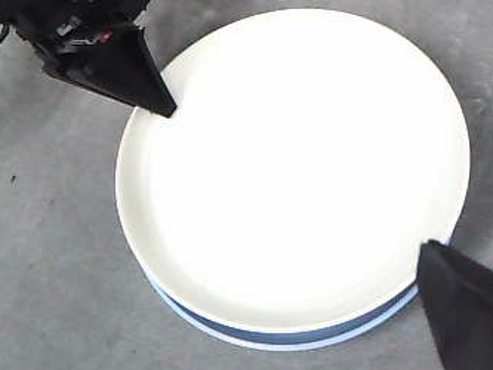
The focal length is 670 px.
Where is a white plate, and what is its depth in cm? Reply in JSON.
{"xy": [293, 165], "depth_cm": 40.9}
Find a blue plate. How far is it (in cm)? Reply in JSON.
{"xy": [282, 339], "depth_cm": 35.7}
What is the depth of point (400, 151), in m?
0.387
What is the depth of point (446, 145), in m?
0.372
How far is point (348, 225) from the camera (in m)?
0.381
